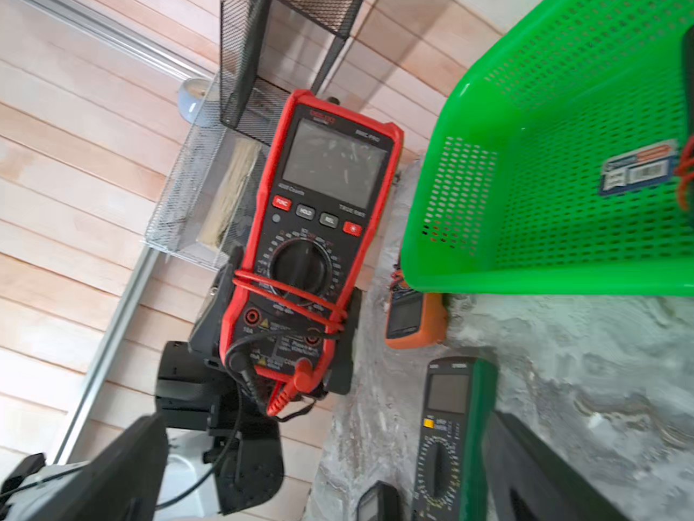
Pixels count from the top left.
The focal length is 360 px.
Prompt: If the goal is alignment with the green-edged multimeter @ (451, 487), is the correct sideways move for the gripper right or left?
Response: right

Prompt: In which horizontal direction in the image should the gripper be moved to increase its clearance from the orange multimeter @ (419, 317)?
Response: left

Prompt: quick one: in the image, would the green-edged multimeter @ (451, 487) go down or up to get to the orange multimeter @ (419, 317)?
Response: up

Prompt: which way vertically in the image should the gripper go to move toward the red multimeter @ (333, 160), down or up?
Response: up

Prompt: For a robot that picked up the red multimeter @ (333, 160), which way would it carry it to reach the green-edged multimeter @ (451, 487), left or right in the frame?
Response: right

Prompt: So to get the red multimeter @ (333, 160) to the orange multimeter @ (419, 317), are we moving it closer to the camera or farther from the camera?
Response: farther

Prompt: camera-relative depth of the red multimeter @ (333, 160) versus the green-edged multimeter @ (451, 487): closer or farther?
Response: closer

